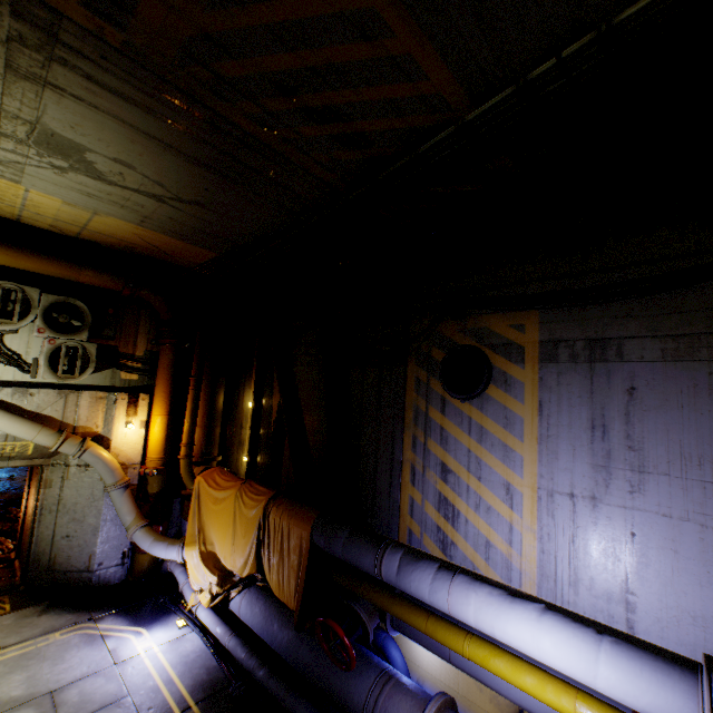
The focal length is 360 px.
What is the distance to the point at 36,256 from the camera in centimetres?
665

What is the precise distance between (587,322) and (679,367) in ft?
3.23

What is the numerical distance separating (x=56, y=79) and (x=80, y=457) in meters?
6.47

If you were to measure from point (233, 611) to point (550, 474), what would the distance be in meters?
6.00

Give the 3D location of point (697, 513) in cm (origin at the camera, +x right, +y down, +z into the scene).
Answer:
(337, 154, 351)

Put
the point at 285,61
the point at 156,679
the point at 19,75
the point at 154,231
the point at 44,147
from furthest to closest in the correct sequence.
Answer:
the point at 154,231
the point at 156,679
the point at 44,147
the point at 19,75
the point at 285,61

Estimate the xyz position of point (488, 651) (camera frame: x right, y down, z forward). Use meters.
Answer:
(1.36, 3.04, 3.68)

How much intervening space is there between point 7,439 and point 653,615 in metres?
10.1

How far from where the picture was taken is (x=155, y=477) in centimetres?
804

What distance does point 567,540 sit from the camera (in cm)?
421

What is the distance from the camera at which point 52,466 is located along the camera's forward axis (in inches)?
292

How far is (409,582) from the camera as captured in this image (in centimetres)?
420

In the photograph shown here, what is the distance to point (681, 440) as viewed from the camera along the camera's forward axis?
144 inches

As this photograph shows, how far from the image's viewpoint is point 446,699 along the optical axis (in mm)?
4188

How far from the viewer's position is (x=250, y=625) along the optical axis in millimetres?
6094

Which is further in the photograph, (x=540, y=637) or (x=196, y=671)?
(x=196, y=671)

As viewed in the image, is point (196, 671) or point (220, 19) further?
point (196, 671)

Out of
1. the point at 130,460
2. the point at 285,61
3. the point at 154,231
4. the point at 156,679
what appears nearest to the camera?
the point at 285,61

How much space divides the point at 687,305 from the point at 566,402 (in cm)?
156

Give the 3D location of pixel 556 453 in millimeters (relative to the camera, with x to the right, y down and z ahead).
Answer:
(2474, 1206, 4410)

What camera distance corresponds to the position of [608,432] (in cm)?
408

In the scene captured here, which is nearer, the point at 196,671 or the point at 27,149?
the point at 27,149

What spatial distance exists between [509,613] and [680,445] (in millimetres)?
2434
